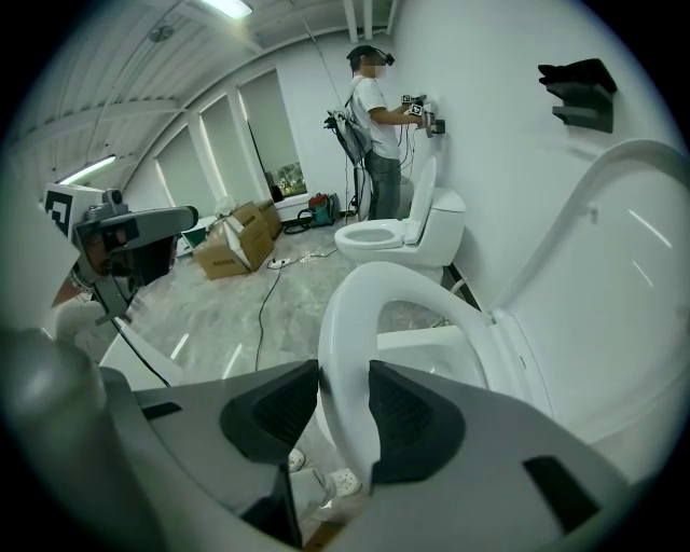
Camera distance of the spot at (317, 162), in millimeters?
2015 millimeters or so.
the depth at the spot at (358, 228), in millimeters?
The spot at (358, 228) sits about 1075 millimeters away.
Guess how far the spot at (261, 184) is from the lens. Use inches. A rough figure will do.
92 inches from the camera.
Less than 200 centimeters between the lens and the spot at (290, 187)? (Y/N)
N
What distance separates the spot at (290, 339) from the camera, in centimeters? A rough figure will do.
I'd estimate 97 centimeters.
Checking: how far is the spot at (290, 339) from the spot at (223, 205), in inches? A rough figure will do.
It comes to 60 inches.
